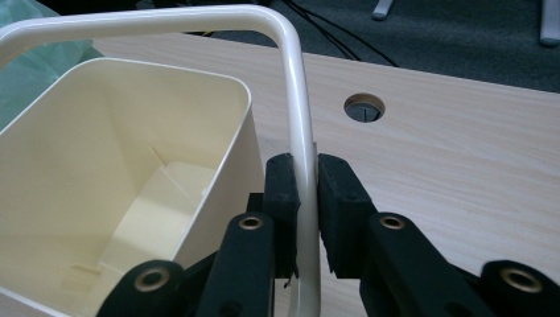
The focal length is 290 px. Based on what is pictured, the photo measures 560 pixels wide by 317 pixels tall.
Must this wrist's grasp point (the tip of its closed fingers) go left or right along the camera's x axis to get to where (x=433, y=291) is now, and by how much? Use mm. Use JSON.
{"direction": "right", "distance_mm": 18}

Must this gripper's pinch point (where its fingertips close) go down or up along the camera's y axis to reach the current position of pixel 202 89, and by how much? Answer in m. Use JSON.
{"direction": "up", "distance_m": 0.059}

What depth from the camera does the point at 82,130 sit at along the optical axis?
0.243 metres

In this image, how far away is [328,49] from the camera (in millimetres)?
1425

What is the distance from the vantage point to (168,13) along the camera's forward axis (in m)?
0.149

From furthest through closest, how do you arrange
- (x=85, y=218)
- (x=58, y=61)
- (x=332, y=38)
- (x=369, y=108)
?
(x=332, y=38) > (x=369, y=108) > (x=58, y=61) > (x=85, y=218)

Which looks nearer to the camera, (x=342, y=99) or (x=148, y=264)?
(x=148, y=264)

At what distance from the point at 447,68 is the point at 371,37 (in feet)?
1.270

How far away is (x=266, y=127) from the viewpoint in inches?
14.04

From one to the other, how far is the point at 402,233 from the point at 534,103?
39.3 centimetres

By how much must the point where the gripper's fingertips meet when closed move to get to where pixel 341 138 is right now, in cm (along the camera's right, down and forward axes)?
(6.4, -3.0, 22.4)

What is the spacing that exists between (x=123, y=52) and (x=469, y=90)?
523 millimetres

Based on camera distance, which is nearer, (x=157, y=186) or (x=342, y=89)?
(x=157, y=186)

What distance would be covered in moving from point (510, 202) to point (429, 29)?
1448 millimetres

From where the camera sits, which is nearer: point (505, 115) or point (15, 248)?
point (15, 248)

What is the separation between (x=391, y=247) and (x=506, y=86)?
407mm

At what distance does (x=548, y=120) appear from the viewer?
32.2 centimetres

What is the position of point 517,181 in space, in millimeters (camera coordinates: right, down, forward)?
(238, 24, 286)

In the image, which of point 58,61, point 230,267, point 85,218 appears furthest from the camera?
point 58,61

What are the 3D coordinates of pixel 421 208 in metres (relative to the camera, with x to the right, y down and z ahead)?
(0.140, 0.049, 0.280)

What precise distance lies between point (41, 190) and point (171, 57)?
30.1 cm

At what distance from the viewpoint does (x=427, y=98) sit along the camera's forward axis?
0.357 meters

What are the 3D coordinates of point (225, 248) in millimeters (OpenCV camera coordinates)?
(-11, 19, 61)

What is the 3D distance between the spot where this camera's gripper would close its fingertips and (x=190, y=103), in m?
0.162

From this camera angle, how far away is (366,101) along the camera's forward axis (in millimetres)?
380

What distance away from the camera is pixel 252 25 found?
152 millimetres

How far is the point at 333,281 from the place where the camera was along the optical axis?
251mm
